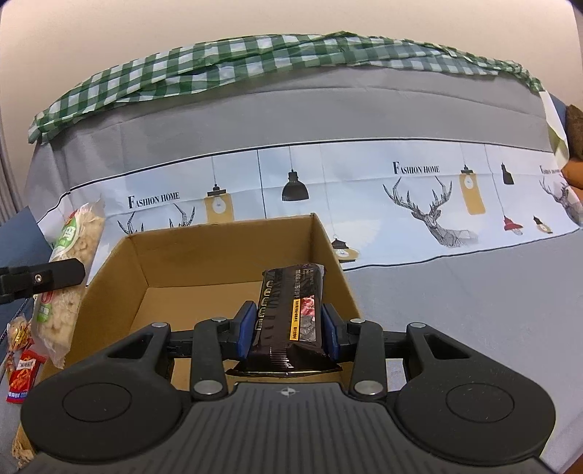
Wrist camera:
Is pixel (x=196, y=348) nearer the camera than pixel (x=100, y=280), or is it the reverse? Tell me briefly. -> Of pixel (x=196, y=348) and pixel (x=100, y=280), the one in front from the camera's view is pixel (x=196, y=348).
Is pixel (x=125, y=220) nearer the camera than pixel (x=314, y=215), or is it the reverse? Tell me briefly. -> Of pixel (x=125, y=220) and pixel (x=314, y=215), the one in front from the camera's view is pixel (x=314, y=215).
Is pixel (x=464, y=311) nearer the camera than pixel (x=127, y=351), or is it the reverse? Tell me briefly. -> Of pixel (x=464, y=311) and pixel (x=127, y=351), the one in front from the camera's view is pixel (x=127, y=351).
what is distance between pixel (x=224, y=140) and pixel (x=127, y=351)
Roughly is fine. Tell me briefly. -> Pixel (x=127, y=351) lies at a distance from pixel (x=224, y=140) of about 55 centimetres.
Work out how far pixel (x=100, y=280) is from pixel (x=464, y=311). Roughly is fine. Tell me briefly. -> Straight-line distance, pixel (x=100, y=280) to pixel (x=464, y=311): 51 centimetres.
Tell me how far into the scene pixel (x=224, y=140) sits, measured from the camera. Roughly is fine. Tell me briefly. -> The estimated depth of pixel (x=224, y=140) from the camera is 55 centimetres.
